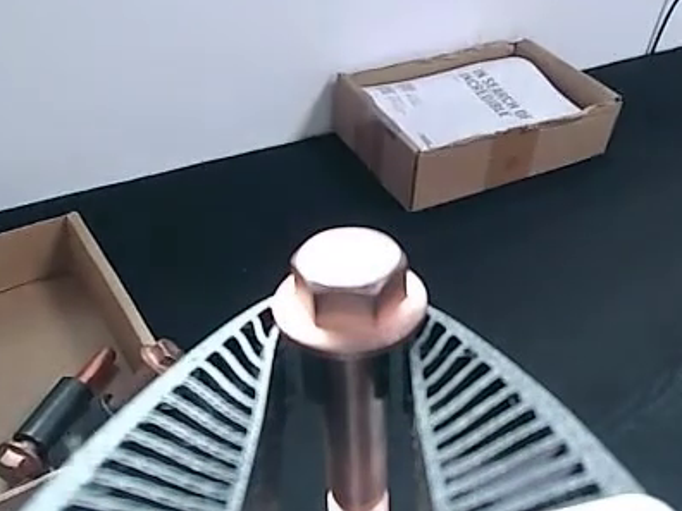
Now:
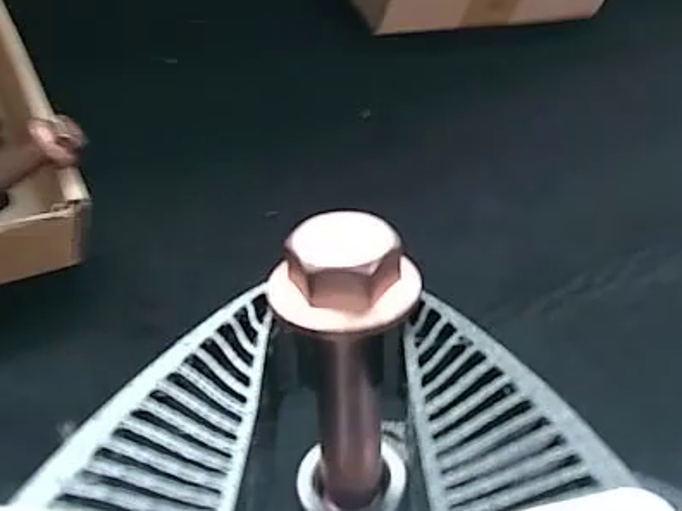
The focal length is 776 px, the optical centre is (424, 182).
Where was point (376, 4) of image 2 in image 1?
[405, 186]
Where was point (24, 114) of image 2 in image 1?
[136, 343]
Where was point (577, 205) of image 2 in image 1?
[617, 330]
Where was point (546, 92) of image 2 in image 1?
[571, 231]
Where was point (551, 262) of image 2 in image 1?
[602, 387]
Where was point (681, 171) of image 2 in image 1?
out of view
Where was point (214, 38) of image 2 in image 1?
[275, 244]
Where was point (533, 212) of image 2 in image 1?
[577, 344]
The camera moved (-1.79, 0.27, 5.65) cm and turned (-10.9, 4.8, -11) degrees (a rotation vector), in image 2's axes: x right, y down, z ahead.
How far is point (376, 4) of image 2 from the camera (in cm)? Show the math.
In image 1: (405, 186)
Lens distortion: small
Without the rotation = (405, 186) rotated by (10.9, -4.8, 11) degrees = (353, 27)
Disparity in x = 353 - 376 = -23 px
Pixels from centre = 353 - 424 = -71 px
Depth = (focal length * move right - pixels from centre * move ahead) / disparity = (776 * (-1.79) - (-71) * 5.65) / (-23) = (-1389.04 - (-401.15)) / (-23) = -987.89 / (-23) = 43.0 cm
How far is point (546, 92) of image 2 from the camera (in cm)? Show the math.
In image 1: (571, 231)
Lens distortion: small
Without the rotation = (571, 231) rotated by (10.9, -4.8, 11) degrees = (507, 105)
Disparity in x = 507 - 546 = -39 px
Pixels from centre = 507 - 424 = 83 px
Depth = (focal length * move right - pixels from centre * move ahead) / disparity = (776 * (-1.79) - 83 * 5.65) / (-39) = (-1389.04 - 468.95) / (-39) = -1857.99 / (-39) = 47.6 cm
